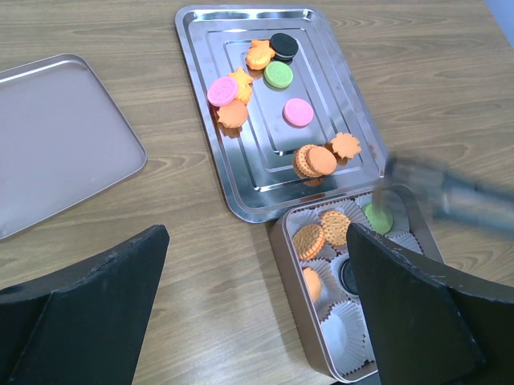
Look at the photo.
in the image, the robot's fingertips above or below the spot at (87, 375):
above
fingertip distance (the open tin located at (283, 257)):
22 cm
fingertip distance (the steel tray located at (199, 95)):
32 cm
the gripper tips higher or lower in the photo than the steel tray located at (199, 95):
lower
